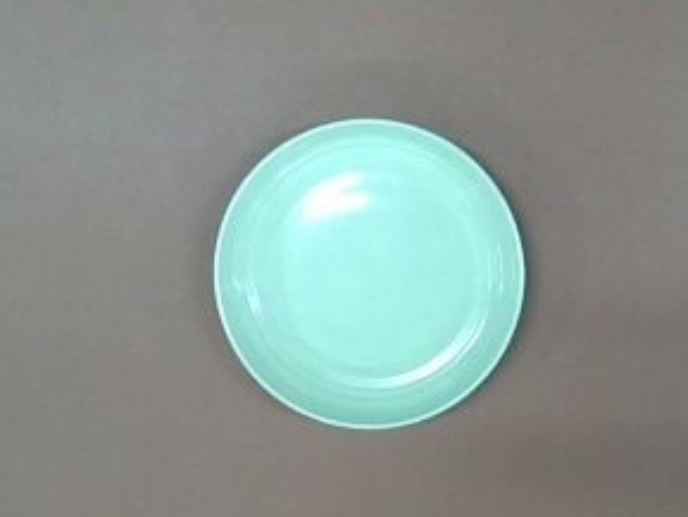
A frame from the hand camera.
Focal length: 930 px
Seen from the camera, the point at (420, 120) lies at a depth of 61.5 cm.
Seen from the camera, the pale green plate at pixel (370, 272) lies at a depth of 62.1 cm.
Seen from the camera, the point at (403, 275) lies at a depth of 61.9 cm.
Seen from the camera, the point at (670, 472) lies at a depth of 61.4 cm.
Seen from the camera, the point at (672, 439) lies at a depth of 61.2 cm.
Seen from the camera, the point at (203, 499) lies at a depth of 64.6 cm.
